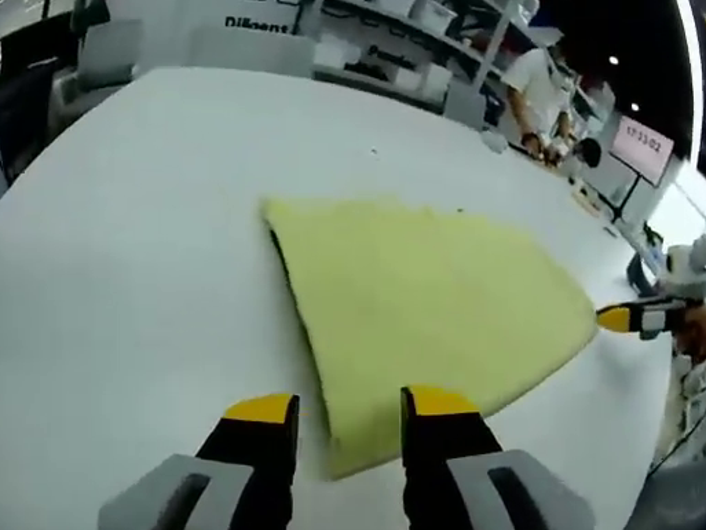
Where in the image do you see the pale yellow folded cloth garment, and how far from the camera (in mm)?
(430,310), 203 mm

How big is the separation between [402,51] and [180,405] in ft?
10.119

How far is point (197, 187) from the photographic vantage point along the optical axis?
0.227m

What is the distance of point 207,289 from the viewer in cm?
16.2

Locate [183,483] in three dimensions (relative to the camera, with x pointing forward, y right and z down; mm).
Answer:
(46, -40, 53)

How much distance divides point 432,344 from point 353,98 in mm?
753

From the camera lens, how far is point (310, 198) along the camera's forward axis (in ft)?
0.883

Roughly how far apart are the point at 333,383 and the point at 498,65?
10.917 feet

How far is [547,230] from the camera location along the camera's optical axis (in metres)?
0.476

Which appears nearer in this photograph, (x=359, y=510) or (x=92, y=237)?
(x=359, y=510)

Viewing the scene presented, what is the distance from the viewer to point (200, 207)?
21.1 centimetres

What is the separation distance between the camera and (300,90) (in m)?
0.627

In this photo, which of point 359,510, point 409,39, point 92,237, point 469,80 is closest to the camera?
point 359,510

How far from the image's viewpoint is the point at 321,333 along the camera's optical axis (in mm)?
161

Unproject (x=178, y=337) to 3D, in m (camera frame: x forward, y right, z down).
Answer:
(0.134, -0.093, 0.040)

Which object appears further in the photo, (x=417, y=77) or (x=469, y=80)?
(x=469, y=80)

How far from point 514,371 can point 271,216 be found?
0.222m

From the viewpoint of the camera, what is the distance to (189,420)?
107 mm
